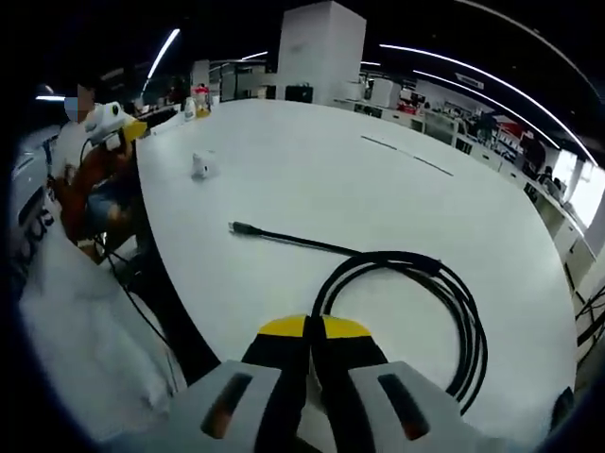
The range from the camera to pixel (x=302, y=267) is 17.4 centimeters.
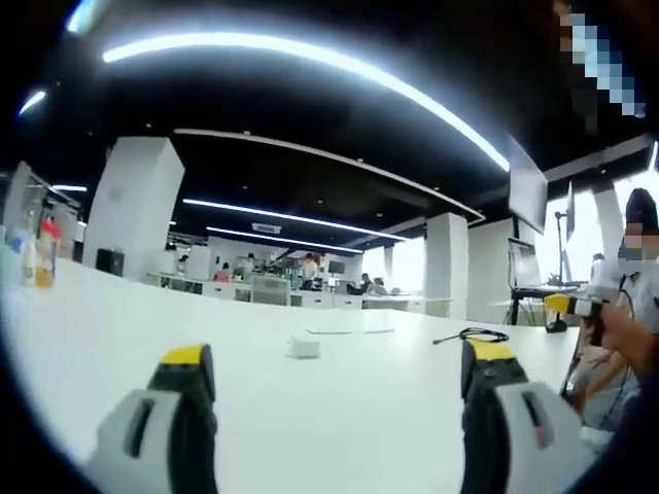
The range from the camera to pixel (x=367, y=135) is 273.4 centimeters.
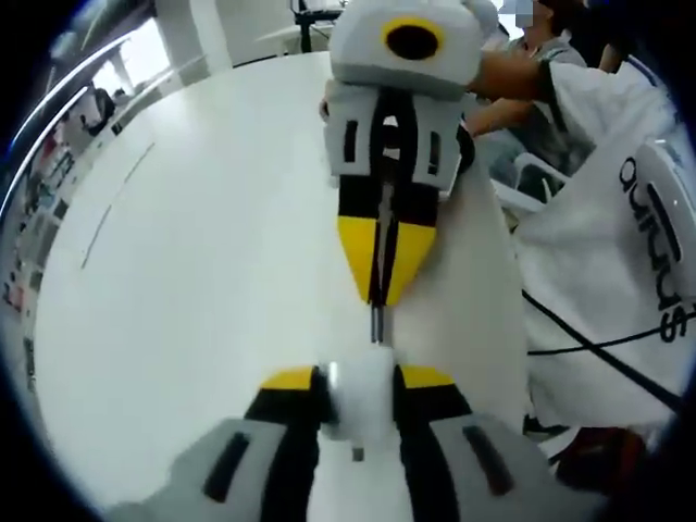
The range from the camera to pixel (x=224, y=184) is 20.5 centimeters.
